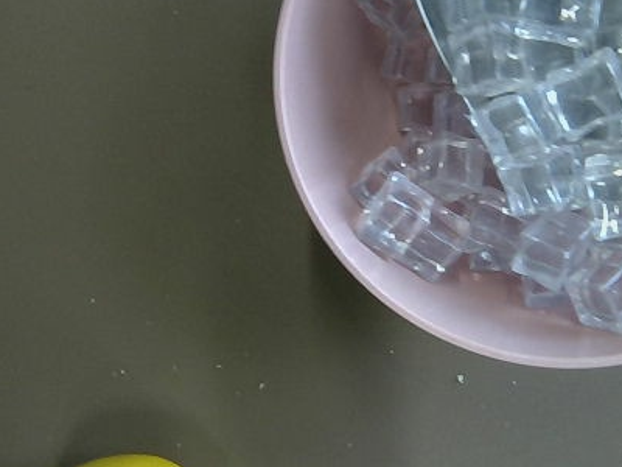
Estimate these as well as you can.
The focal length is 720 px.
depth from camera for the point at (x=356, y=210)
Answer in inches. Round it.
Approx. 12 inches
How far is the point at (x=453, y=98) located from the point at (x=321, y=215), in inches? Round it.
Approx. 3 inches
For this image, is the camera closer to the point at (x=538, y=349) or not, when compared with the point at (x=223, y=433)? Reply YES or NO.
YES
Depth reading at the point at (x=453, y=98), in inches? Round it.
Approx. 12 inches
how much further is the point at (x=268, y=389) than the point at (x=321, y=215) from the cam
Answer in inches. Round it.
Approx. 4 inches
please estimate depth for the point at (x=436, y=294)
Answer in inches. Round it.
Approx. 11 inches
